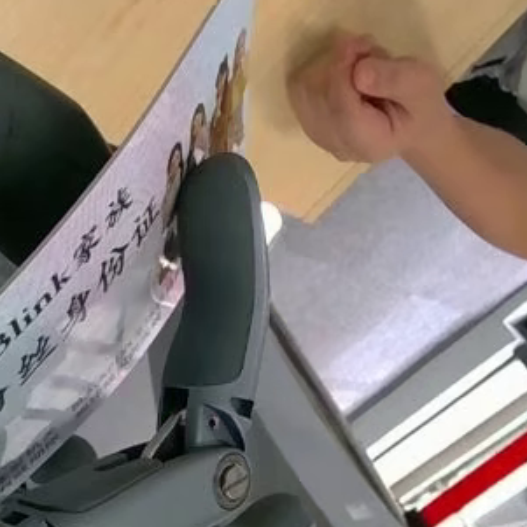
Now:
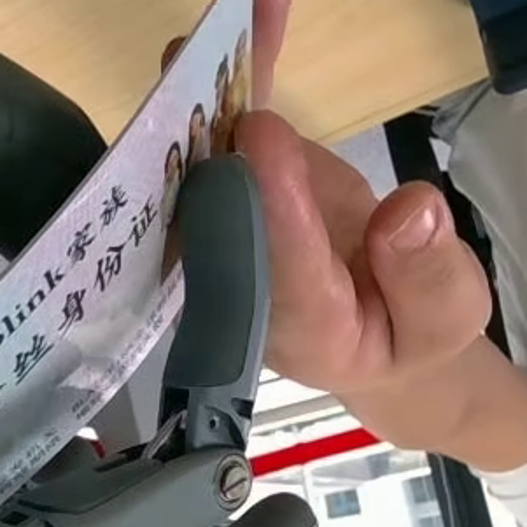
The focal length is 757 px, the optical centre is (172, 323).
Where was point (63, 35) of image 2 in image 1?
[157, 72]
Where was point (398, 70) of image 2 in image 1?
[476, 7]
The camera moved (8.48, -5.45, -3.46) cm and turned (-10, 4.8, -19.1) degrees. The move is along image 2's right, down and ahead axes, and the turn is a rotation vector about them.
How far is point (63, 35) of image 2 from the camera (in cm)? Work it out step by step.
Match in image 1: (157, 72)
Lens distortion: small
With the camera's turn undone = (157, 72) rotated by (10, -4.8, 19.1) degrees = (203, -84)
Shift in x = 203 - 63 = 140 px
Pixels from centre = 203 - 172 = 31 px
Depth = (focal length * move right - pixels from centre * move ahead) / shift = (757 * 8.48 - 31 * (-3.46)) / 140 = (6419.36 - (-107.26)) / 140 = 6526.62 / 140 = 46.6 cm
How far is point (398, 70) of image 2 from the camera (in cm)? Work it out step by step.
Match in image 1: (476, 7)
Lens distortion: small
With the camera's turn undone = (476, 7) rotated by (10, -4.8, 19.1) degrees = (538, -27)
Shift in x = 538 - 398 = 140 px
Pixels from centre = 538 - 172 = 366 px
Depth = (focal length * move right - pixels from centre * move ahead) / shift = (757 * 8.48 - 366 * (-3.46)) / 140 = (6419.36 - (-1266.36)) / 140 = 7685.72 / 140 = 54.9 cm
